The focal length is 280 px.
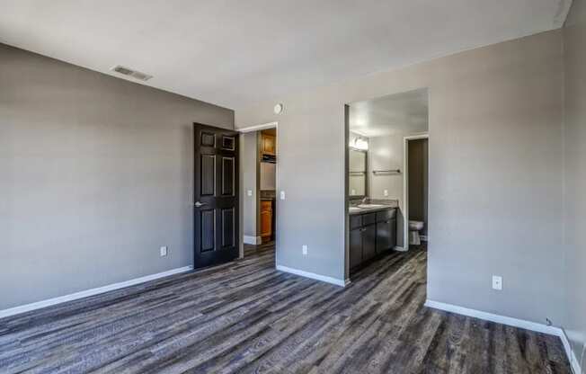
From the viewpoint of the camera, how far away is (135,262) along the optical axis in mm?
3527

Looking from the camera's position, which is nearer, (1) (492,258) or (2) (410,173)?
(1) (492,258)

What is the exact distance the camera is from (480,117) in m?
2.56

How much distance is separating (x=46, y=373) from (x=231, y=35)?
278cm

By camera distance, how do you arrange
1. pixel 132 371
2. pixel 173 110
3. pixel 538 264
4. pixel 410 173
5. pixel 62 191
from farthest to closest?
pixel 410 173
pixel 173 110
pixel 62 191
pixel 538 264
pixel 132 371

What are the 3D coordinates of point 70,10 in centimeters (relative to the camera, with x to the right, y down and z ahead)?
(-165, -131, 211)

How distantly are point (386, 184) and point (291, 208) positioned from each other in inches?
100.0

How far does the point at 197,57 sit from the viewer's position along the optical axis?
2.84 meters

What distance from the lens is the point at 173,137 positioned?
154 inches

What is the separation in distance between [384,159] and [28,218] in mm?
5317

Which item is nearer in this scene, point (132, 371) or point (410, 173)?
point (132, 371)

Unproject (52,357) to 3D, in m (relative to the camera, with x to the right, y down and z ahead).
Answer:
(-1.70, 1.20, 2.01)

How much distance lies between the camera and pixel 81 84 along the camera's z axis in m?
3.08

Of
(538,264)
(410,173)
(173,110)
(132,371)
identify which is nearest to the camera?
(132,371)

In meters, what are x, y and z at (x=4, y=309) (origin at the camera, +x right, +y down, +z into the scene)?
(-2.65, 1.12, 2.61)

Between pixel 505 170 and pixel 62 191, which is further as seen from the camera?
pixel 62 191

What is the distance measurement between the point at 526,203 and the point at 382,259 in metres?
2.57

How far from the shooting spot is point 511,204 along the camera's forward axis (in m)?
2.43

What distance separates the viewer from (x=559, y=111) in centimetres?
225

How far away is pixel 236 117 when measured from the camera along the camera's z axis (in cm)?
469

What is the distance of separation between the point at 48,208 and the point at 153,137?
4.46 feet

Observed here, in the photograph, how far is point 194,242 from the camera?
4.07m

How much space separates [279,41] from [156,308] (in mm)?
2789
